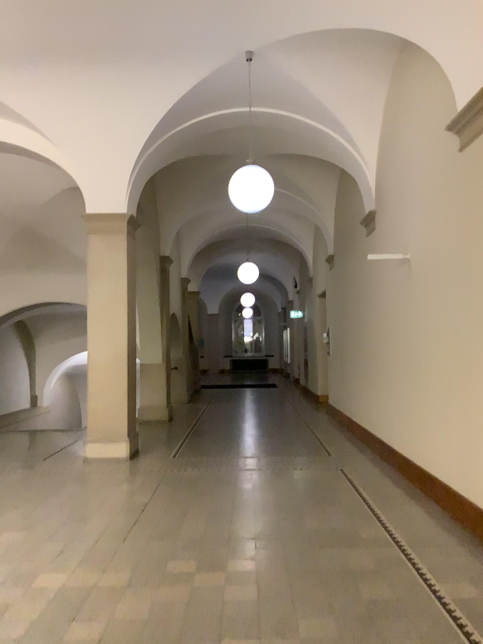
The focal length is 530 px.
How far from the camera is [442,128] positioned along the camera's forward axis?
15.2 feet

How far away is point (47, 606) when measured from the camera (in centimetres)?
302

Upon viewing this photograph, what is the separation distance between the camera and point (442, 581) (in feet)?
10.9

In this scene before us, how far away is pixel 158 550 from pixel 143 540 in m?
0.23

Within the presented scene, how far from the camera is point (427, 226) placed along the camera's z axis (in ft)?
16.4

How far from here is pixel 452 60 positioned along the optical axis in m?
4.11

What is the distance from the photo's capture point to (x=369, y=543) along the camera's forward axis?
391cm

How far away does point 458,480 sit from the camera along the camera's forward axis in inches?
190

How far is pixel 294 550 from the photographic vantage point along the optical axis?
12.4 feet

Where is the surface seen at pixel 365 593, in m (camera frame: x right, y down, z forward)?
(0.73, 1.65, 3.15)

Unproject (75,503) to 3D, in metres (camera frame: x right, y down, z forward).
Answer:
(-1.49, 1.70, 4.82)

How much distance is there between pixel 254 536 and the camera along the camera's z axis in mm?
4059

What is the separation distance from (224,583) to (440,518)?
213cm

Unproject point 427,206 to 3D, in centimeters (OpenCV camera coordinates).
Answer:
(175, -101, 498)
